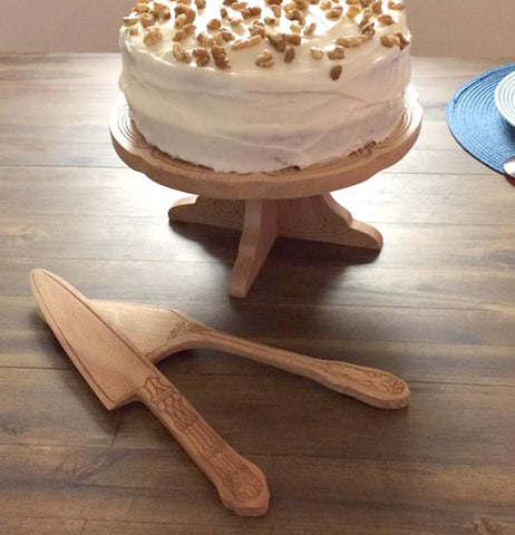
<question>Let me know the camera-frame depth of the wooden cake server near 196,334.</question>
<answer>99.2 centimeters</answer>
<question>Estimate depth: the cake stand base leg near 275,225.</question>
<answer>113.0 centimeters</answer>
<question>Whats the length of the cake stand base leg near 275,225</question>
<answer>17.7 centimeters</answer>
